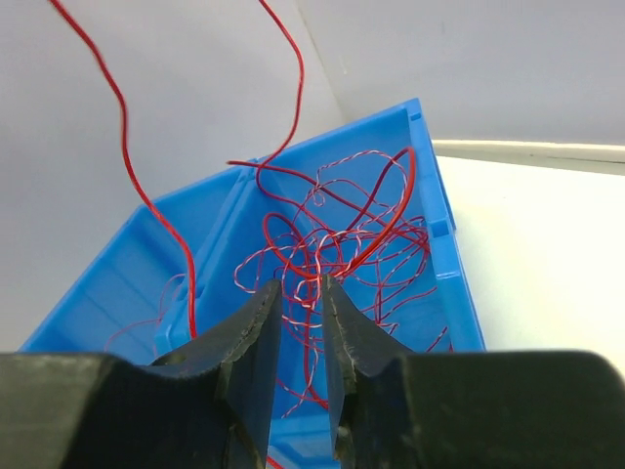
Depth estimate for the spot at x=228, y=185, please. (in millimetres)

366 mm.

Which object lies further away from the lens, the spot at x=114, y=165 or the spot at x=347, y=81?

The spot at x=347, y=81.

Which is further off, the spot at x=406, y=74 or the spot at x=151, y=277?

The spot at x=406, y=74.

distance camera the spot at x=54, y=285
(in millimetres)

441 mm.

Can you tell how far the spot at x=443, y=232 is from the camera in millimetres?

176 mm.

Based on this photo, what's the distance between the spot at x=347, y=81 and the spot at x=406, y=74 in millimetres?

112 mm.

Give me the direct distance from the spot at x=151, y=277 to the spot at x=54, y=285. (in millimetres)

148 mm.

